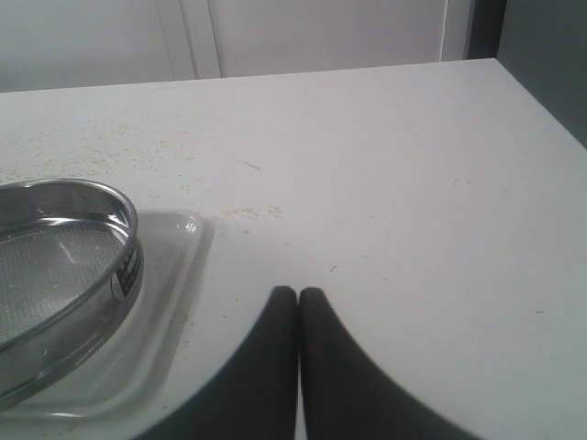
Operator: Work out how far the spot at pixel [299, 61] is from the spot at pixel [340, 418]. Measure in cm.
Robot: ~84.1 centimetres
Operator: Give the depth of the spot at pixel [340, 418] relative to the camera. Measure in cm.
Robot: ~6.2 centimetres
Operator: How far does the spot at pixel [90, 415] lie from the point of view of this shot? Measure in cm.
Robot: ~26.6 centimetres
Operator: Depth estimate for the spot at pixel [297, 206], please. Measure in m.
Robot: ~0.423 metres
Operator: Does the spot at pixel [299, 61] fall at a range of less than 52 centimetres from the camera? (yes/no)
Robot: No
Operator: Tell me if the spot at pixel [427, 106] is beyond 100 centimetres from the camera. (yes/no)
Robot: No
